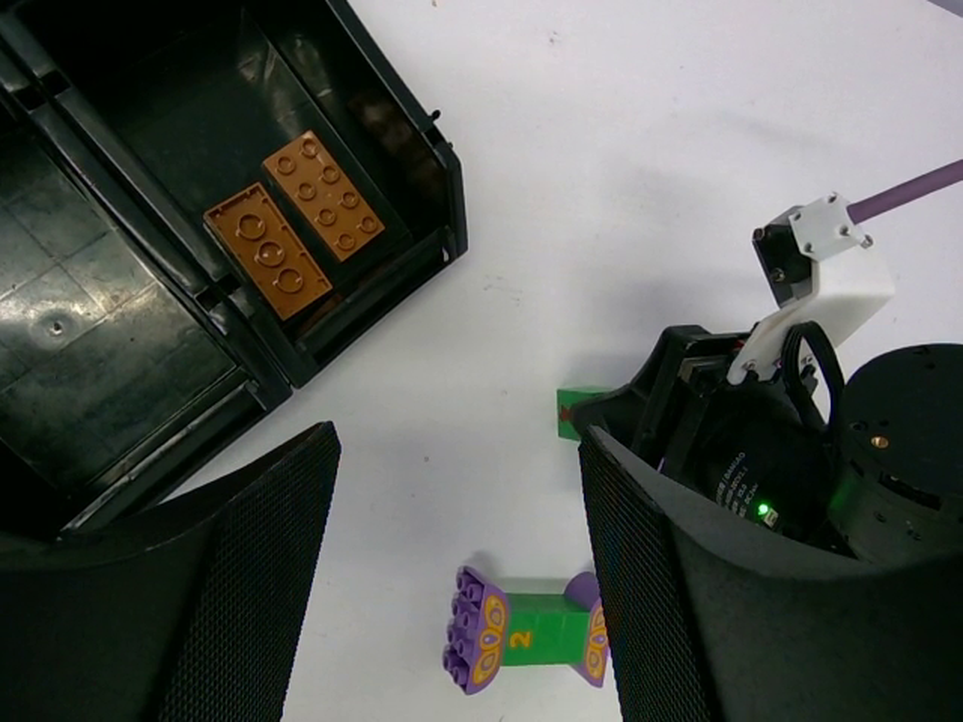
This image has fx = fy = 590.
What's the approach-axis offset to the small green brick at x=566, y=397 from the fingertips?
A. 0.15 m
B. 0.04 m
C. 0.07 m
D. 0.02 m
A

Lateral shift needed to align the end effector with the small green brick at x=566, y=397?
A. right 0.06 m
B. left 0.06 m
A

